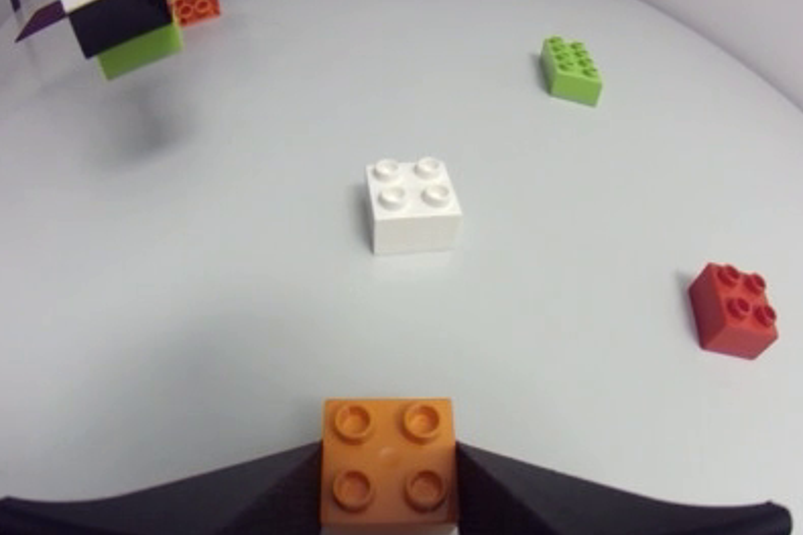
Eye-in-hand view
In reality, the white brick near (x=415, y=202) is 1.3 in wide.
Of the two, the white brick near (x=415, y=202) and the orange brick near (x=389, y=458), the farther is the white brick.
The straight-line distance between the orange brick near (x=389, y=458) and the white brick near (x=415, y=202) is 3.7 in.
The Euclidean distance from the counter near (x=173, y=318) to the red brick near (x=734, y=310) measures 8.2 in.
